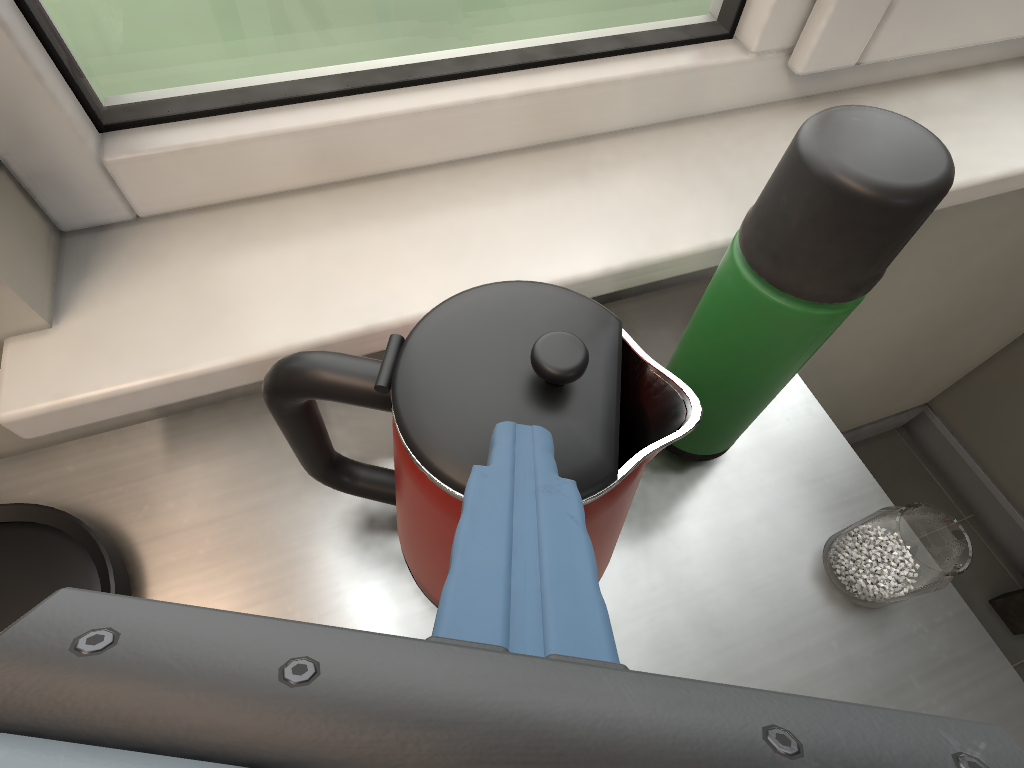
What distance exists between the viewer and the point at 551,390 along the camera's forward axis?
0.235 metres

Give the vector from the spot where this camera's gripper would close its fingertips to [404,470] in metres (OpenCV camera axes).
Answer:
(-0.052, 0.013, 0.045)

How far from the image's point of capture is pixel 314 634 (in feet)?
0.234

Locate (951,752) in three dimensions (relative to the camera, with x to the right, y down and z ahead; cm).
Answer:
(5.5, 4.6, 6.9)

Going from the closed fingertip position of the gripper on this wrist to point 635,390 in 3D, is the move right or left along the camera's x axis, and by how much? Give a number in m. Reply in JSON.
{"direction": "right", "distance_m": 0.061}

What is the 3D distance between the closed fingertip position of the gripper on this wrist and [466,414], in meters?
0.033

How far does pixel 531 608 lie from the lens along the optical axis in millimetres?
101

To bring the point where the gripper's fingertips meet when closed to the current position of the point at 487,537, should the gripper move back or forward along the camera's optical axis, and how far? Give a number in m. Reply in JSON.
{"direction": "back", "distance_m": 0.086}

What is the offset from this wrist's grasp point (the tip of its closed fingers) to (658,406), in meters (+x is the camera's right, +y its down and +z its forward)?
(0.069, -0.015, 0.060)

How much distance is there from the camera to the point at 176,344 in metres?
0.342

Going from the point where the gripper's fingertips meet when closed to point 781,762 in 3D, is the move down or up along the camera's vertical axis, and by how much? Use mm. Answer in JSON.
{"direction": "down", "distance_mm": 17}

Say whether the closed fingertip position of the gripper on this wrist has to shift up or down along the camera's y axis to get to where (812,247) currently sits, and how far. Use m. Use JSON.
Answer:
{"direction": "up", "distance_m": 0.090}

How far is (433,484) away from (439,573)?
10.3 cm

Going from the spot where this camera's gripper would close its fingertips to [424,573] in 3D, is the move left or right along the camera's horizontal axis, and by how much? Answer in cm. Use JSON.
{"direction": "left", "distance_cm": 5.5}

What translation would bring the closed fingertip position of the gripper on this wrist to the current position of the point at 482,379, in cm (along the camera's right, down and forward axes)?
(-1.5, -2.8, 2.9)

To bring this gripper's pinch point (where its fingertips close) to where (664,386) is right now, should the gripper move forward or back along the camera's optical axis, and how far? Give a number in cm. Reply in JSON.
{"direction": "forward", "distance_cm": 5.4}

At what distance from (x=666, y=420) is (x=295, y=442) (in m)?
0.202

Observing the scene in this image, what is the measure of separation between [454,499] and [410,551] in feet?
0.411

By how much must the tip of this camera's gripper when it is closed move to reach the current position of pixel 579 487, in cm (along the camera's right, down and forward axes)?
(2.4, 1.5, 1.1)

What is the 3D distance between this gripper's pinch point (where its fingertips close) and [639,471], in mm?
70
